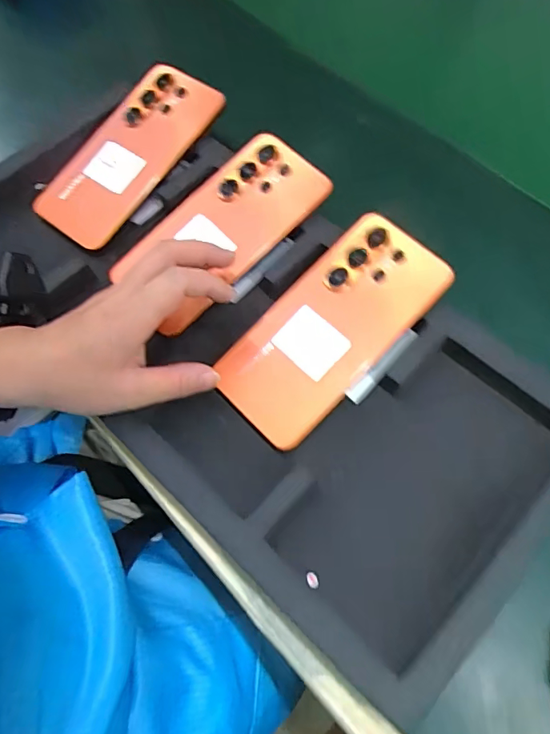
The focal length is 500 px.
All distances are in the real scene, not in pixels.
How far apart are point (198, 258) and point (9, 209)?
0.205m

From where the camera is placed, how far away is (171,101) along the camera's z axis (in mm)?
413

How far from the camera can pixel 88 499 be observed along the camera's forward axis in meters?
0.363

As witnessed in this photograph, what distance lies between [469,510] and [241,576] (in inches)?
5.95

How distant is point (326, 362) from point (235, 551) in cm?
13.2

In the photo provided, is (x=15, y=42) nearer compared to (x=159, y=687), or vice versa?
(x=159, y=687)

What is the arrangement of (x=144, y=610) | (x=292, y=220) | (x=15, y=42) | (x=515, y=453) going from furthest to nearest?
(x=15, y=42), (x=144, y=610), (x=292, y=220), (x=515, y=453)

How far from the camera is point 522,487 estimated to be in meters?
0.318

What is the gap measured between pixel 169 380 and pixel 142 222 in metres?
0.171

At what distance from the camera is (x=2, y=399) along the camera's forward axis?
0.295 m

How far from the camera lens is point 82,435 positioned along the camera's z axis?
530mm

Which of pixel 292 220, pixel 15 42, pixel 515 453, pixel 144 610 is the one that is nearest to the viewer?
pixel 515 453

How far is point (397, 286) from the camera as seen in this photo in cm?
33.7

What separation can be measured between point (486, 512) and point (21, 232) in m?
0.398

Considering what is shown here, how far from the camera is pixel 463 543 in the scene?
0.312 m

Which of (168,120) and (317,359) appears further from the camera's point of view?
(168,120)

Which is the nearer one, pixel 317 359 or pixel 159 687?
pixel 317 359

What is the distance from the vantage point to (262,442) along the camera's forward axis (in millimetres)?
334

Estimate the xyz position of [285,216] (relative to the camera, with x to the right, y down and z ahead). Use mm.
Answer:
(8, -111, 366)

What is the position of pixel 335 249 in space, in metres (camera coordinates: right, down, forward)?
(0.043, -0.084, 0.355)

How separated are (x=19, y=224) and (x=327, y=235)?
9.74 inches

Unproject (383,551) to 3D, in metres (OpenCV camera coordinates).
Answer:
(0.068, 0.117, 0.317)

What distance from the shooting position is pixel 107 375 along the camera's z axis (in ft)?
0.936
